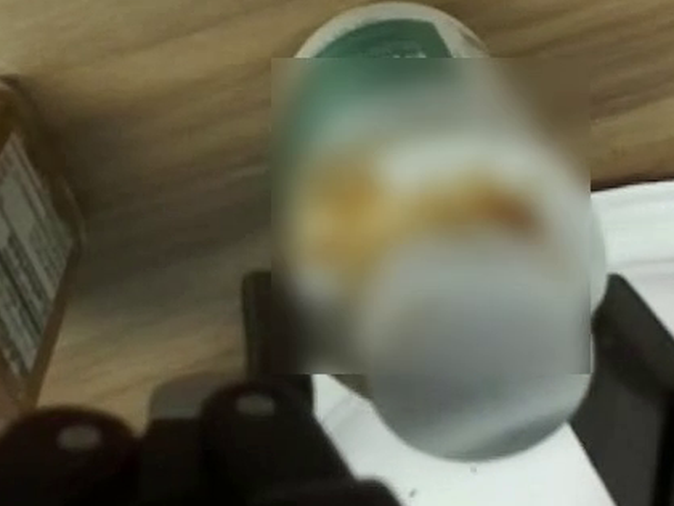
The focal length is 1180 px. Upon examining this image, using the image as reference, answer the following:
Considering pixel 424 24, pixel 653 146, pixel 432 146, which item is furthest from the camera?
pixel 653 146

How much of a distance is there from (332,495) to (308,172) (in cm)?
6.8

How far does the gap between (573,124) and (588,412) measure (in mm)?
93

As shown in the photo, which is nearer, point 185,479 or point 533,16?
point 185,479

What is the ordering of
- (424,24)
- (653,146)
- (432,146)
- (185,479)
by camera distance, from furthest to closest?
(653,146)
(424,24)
(432,146)
(185,479)

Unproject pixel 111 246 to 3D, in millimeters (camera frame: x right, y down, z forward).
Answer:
(-48, -1, 248)

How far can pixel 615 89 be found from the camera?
0.780 feet

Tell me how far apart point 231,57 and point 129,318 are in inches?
2.53

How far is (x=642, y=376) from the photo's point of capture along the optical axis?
144 millimetres

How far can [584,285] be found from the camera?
15.4 centimetres

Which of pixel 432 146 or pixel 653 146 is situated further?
pixel 653 146

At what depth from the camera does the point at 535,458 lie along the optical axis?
0.275 meters

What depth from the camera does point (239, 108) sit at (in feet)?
0.772

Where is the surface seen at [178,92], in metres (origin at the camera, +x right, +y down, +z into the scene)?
(-0.032, -0.032, 0.233)

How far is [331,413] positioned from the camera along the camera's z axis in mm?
253

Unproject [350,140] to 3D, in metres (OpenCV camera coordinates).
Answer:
(0.002, -0.016, 0.162)

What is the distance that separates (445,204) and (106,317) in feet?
0.401

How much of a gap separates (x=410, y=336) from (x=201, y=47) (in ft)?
0.339

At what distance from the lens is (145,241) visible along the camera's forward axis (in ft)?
0.813

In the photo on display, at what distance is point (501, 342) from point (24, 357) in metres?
0.082

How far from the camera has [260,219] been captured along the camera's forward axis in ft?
0.810

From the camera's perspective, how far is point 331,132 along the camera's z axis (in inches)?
6.56
